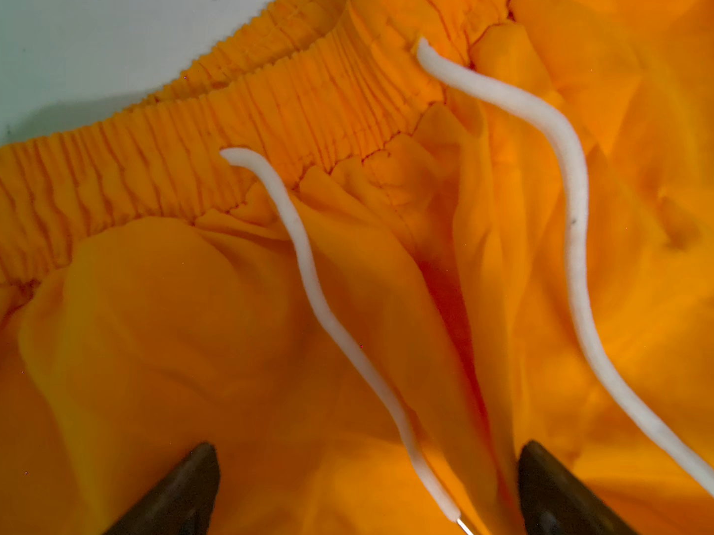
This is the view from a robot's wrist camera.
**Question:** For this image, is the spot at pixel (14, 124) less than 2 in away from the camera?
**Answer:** No

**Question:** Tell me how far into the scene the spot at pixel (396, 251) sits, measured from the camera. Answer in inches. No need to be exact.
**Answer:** 4

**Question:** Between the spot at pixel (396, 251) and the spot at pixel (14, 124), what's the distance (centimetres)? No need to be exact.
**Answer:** 16

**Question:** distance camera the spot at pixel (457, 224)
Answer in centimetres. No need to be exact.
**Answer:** 10

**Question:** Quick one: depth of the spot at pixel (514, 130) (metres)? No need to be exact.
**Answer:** 0.10

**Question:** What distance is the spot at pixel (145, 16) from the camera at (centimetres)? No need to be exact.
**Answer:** 14

